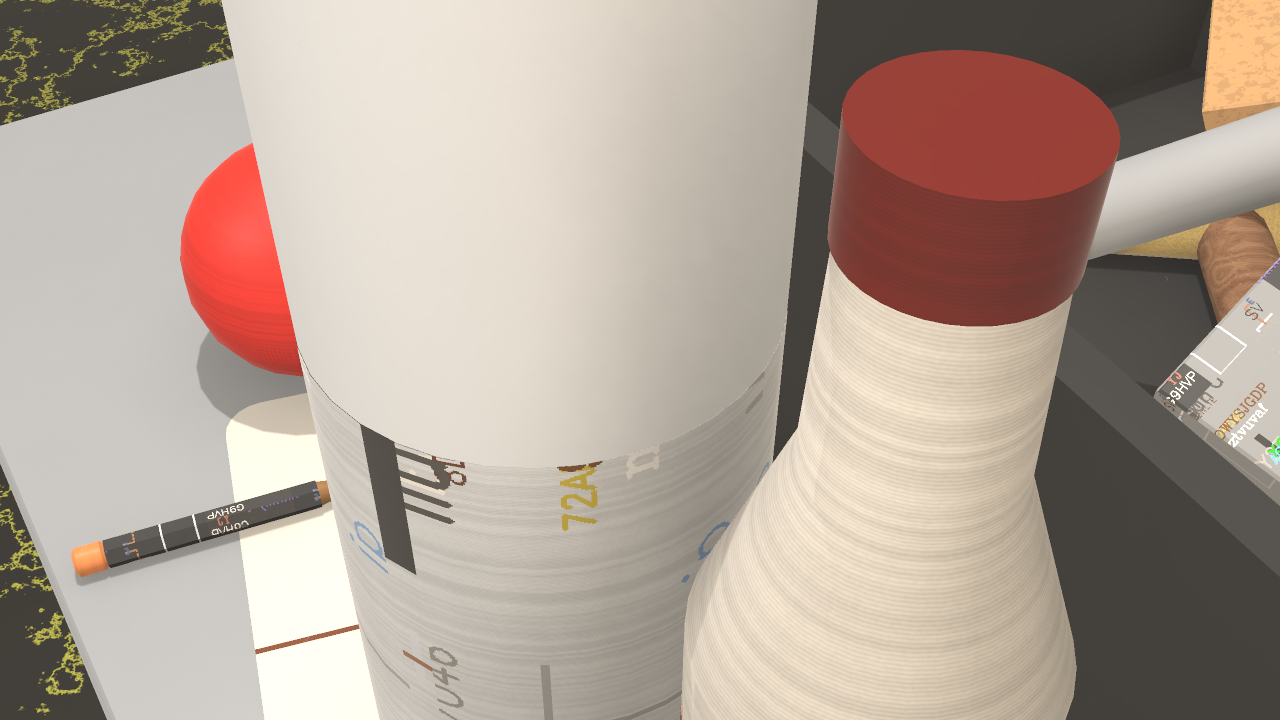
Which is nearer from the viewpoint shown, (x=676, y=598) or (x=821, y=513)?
(x=821, y=513)

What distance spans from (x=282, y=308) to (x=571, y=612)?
202 mm

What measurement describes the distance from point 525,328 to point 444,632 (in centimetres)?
7.9

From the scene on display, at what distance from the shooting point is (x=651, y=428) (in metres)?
0.218

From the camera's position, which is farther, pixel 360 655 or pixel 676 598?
pixel 360 655

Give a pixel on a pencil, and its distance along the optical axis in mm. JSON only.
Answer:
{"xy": [199, 527], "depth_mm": 401}

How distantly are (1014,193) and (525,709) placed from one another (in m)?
0.158

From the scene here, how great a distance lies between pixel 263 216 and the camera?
40.9 cm

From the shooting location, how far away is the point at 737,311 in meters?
0.214

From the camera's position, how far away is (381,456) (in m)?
0.226

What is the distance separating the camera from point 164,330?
0.475 meters

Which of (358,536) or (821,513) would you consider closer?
(821,513)

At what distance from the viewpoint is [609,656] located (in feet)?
0.832

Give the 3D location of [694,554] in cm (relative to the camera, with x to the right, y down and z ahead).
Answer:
(1.0, 3.5, 24.6)

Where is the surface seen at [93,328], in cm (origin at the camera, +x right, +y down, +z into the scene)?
(-18.8, -1.1, 47.6)

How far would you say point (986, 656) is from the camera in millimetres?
185

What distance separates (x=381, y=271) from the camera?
196 millimetres

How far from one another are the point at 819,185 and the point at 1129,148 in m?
0.261
